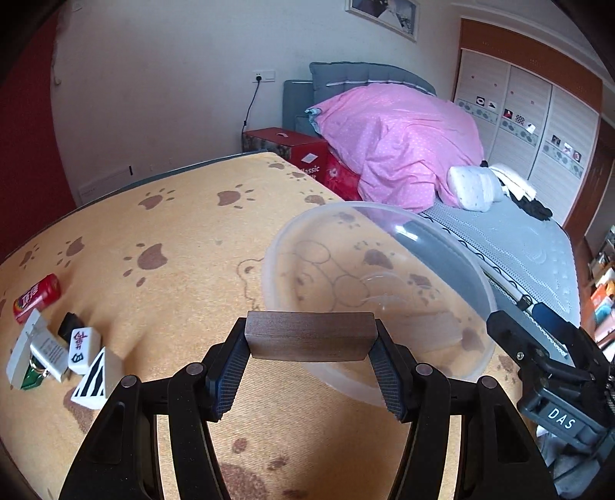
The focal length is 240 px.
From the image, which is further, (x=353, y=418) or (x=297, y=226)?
(x=297, y=226)

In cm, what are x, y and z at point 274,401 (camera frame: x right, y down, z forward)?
(-2.3, 9.7, 14.3)

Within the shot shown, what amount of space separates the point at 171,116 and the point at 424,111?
1492mm

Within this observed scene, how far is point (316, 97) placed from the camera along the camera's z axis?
1.336 m

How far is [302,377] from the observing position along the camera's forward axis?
0.158m

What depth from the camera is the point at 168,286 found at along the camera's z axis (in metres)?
0.201

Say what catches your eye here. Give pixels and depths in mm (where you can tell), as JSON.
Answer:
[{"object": "red tube", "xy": [37, 298]}, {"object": "dark wooden block", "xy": [309, 340], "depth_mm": 100}, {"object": "white bar", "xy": [21, 352]}, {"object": "clear plastic bowl", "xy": [477, 277]}, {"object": "white charger", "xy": [48, 352]}, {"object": "mahjong tile", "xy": [83, 344]}]

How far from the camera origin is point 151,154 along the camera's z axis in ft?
3.654

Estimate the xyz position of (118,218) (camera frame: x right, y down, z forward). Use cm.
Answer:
(-28.5, -6.5, 26.9)

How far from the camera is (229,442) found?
0.116m

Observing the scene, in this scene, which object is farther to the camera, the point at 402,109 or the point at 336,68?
the point at 336,68

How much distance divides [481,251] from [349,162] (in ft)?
2.679

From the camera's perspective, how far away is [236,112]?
1.280 metres

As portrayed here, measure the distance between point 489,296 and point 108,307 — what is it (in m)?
0.380

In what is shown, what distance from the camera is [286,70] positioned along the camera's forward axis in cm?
125.6

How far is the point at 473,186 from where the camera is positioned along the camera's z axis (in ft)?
3.222

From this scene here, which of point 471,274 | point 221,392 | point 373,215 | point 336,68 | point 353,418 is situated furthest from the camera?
point 336,68

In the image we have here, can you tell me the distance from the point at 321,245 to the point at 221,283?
0.378 feet
